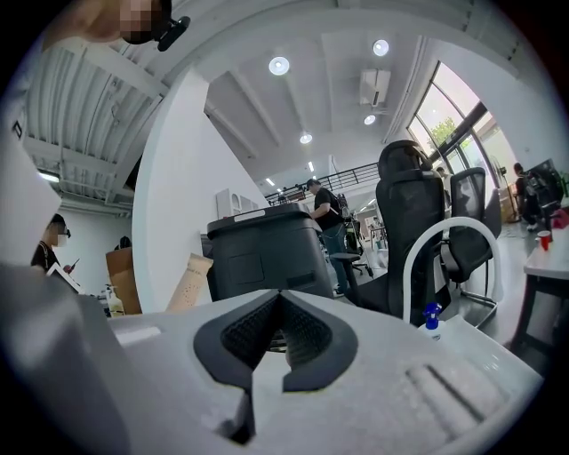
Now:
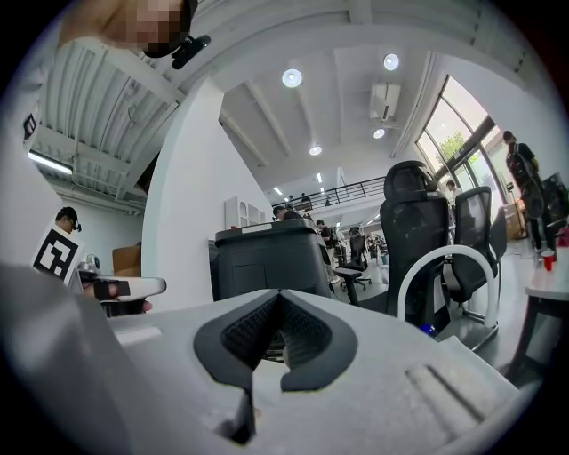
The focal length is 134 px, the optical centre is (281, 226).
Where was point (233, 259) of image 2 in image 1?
[227, 250]
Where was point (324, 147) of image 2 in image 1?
[315, 136]
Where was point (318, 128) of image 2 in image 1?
[308, 116]
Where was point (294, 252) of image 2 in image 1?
[290, 239]
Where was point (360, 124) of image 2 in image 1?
[350, 111]
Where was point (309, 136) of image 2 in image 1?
[299, 124]
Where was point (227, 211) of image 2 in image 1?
[219, 204]
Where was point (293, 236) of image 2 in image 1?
[288, 222]
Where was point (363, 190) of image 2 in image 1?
[355, 177]
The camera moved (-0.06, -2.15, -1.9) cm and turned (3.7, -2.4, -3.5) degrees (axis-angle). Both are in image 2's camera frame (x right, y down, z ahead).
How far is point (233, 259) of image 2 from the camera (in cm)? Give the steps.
Match in image 1: (227, 250)
Lens distortion: small
Corrected for the turn = (227, 250) rotated by (-3.7, 2.4, 3.5) degrees = (231, 255)
Parallax in y = 255 − 259 = -4 px, too small to triangulate
Estimated depth ≈ 58.9 cm
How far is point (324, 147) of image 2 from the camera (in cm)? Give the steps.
Match in image 1: (315, 136)
Lens distortion: too large to triangulate
Estimated depth ≈ 521.3 cm
